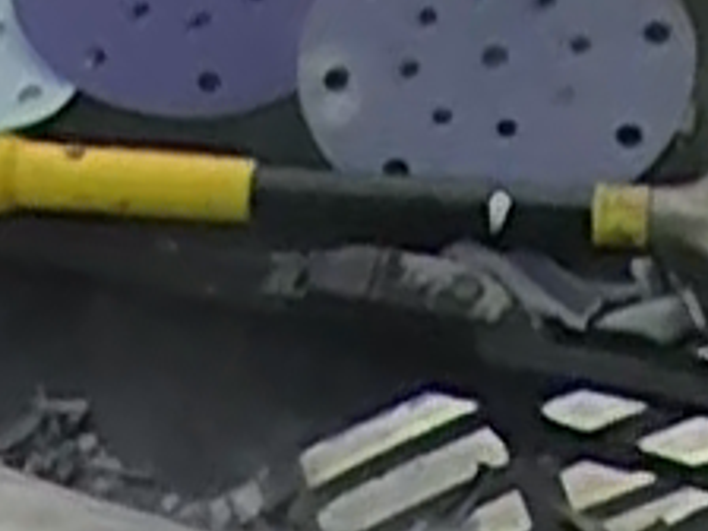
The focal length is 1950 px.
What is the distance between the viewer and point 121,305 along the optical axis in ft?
2.286

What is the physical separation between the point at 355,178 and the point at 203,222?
2.23 inches

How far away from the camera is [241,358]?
26.52 inches

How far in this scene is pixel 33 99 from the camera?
71.1 centimetres

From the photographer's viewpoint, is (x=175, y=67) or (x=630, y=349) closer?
(x=630, y=349)

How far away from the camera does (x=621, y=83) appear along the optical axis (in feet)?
2.326

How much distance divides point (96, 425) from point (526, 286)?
0.158 meters

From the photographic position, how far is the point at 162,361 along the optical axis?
682mm

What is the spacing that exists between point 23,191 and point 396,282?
0.481 feet

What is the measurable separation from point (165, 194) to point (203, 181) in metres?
0.015

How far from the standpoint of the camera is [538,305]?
2.164 ft

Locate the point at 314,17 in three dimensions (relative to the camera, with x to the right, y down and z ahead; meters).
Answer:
(-0.015, -0.093, 0.730)

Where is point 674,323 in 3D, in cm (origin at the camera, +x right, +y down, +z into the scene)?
(10.8, 2.0, 66.4)

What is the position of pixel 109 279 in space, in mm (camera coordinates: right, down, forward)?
(-89, 5, 703)

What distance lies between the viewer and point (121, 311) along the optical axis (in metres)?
0.696

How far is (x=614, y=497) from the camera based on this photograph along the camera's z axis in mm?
639

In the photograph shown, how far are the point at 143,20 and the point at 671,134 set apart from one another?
0.199 meters

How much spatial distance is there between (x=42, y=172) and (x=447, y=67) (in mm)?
152

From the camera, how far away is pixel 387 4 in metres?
0.725

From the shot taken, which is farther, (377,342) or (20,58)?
(20,58)
